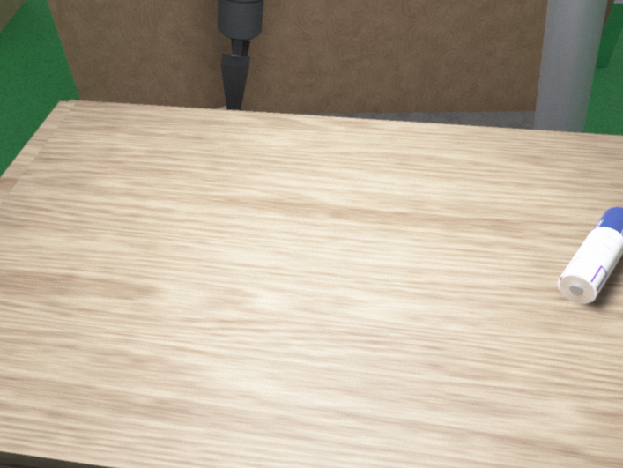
(1) Which is the closer of the two, the spot at 326,110 or the battery at 598,255? Reply in plain English.
Solution: In this photo, of the spot at 326,110 and the battery at 598,255, the one closer to the camera is the battery at 598,255.
(2) Depth reading at the spot at 225,176, in metres? No need to be exact. Reply in plain English.
Solution: In this image, the depth of the spot at 225,176 is roughly 0.42 m.
(3) does the camera sit more than 0.18 m from the spot at 49,326
Yes or no?
Solution: Yes.
(4) depth of the spot at 282,322
[metres] No need to be exact. Reply in plain English.
Solution: From the viewpoint of this photo, the spot at 282,322 is 0.33 m away.
